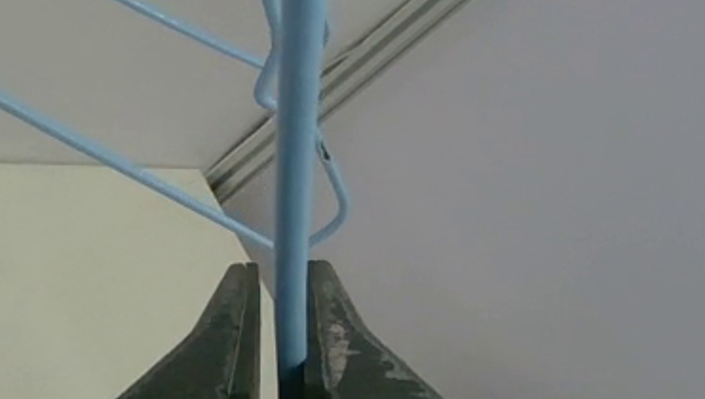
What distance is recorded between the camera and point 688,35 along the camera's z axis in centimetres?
76.1

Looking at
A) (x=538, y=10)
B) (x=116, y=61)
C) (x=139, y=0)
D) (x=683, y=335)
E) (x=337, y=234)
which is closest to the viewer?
(x=139, y=0)

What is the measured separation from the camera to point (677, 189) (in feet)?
2.516

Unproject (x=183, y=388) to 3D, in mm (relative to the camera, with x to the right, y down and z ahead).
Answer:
(-18, 20, 87)

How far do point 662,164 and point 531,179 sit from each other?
0.120m

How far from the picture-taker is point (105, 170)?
2.573 ft

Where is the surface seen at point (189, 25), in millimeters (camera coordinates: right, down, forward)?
(-134, -141, 654)

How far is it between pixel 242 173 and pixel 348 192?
0.130m

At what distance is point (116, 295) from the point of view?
696mm

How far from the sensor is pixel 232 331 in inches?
4.10

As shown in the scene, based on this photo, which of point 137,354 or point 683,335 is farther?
point 683,335

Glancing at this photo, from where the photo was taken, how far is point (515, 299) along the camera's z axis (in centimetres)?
82.9

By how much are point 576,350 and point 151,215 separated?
0.432m

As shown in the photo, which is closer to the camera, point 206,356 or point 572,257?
point 206,356

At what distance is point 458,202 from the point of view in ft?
2.796

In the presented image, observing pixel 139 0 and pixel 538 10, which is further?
pixel 538 10

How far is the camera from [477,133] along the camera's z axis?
33.16 inches

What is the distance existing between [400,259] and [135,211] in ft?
0.921

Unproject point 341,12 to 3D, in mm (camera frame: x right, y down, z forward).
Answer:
(-13, -183, 798)

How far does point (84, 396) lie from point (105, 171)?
0.254m

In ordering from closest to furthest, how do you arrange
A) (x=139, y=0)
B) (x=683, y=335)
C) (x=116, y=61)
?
(x=139, y=0) → (x=116, y=61) → (x=683, y=335)

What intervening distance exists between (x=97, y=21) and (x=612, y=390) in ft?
1.860

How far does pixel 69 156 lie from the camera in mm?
734
